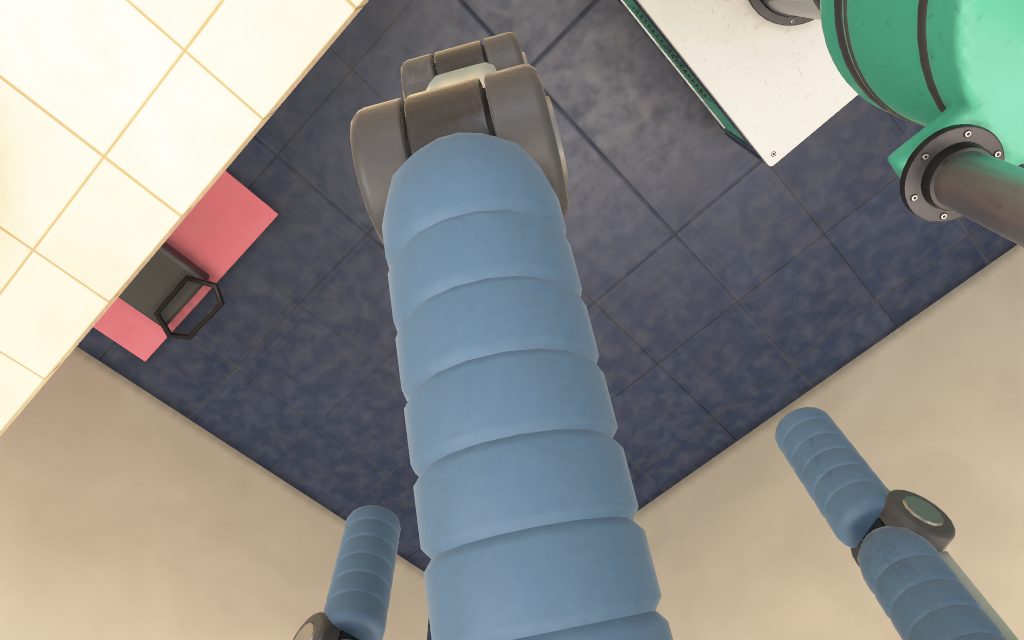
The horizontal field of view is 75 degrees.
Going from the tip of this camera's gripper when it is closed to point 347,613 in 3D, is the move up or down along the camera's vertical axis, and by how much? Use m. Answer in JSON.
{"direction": "down", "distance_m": 0.057}

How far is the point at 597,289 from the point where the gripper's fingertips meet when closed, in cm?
165.3

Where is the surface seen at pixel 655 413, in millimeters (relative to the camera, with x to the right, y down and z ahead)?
(430, 280, 2014)

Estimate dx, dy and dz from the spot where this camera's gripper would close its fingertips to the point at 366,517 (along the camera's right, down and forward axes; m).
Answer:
(-0.052, 0.042, 0.013)

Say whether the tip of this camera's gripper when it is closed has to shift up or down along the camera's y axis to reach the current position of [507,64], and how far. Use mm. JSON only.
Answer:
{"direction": "up", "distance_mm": 50}

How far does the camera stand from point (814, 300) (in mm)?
1854

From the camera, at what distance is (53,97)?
0.727 meters

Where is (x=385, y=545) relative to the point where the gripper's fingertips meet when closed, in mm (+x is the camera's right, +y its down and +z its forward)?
(-45, 47, 7)

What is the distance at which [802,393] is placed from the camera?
78.81 inches

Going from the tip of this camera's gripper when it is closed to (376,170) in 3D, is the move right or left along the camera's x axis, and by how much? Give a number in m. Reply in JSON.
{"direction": "left", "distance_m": 0.023}

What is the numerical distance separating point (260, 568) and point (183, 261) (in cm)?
83.4

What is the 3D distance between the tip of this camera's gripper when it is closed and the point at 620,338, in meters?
1.736

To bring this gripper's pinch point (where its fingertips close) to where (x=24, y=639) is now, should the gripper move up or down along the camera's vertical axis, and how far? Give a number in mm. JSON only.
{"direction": "down", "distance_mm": 599}

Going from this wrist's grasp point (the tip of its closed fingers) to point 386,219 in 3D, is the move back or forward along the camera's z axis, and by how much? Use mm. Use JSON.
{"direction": "back", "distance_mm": 118}

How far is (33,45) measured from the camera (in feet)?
2.304

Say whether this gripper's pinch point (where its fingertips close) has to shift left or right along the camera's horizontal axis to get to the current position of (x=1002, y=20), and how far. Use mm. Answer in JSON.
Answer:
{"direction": "right", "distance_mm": 391}

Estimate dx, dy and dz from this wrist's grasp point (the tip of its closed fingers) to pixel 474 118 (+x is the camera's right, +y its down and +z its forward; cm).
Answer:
(-1.4, -3.1, -11.7)

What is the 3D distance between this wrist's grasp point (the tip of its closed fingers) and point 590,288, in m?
1.648

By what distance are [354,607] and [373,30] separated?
1.527 meters

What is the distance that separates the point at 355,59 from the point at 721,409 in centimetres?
139.7
